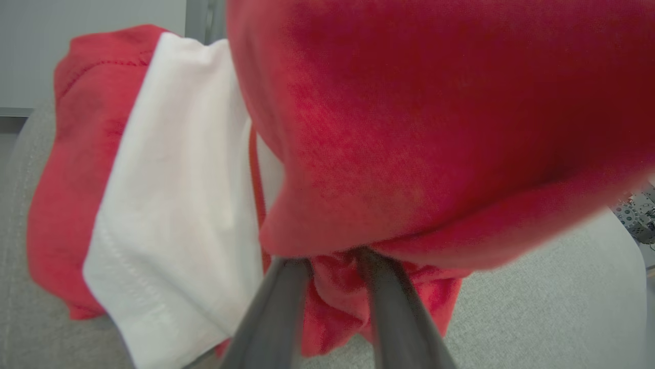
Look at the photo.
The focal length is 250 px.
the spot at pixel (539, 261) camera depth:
9.9 in
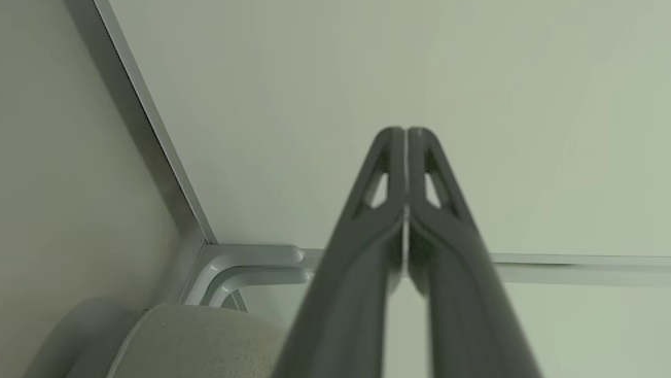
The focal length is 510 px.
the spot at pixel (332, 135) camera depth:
27.9 in
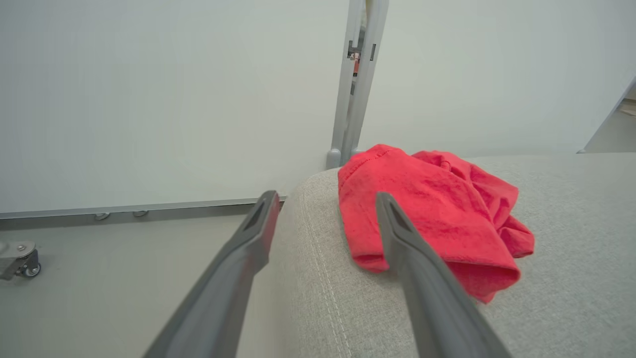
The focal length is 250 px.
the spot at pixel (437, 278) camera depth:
2.6 in
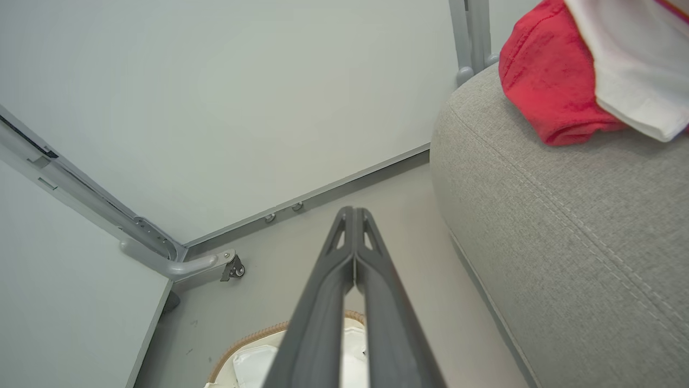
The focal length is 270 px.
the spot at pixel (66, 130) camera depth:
22.6 in
